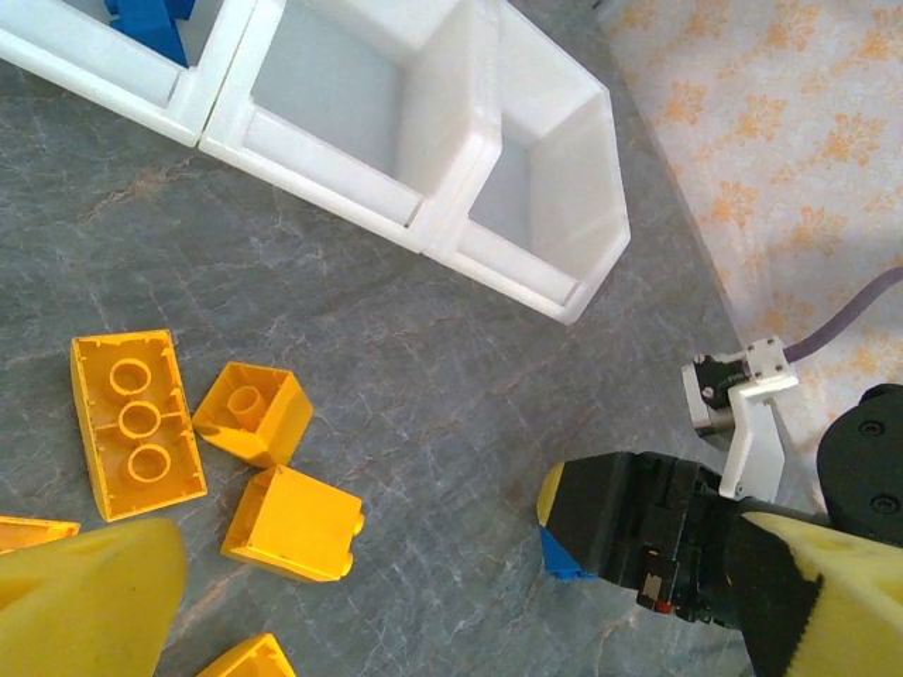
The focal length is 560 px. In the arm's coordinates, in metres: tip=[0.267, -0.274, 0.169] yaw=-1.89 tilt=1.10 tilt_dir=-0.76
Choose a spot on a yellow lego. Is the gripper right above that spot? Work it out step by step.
Yellow lego: at (146, 468)
Going straight down, the gripper lands at: (183, 593)
Error right in the image ≈ -0.026 m
Error up in the image ≈ 0.038 m
Image right, in the arm's axes = (cos(yaw), sin(yaw)) = (cos(-1.89), sin(-1.89)) = (-0.314, -0.949)
Image up, in the arm's axes = (-sin(yaw), cos(yaw)) = (0.949, -0.314)
Move = error right × image right + error up × image up = -0.026 × (-0.314, -0.949) + 0.038 × (0.949, -0.314) = (0.044, 0.013) m
Target = tip + move = (0.267, -0.274) + (0.044, 0.013) = (0.311, -0.261) m
Distance to move = √(0.044² + 0.013²) = 0.046 m
Lined up (within 0.02 m)? 0.046 ≥ 0.02, so no
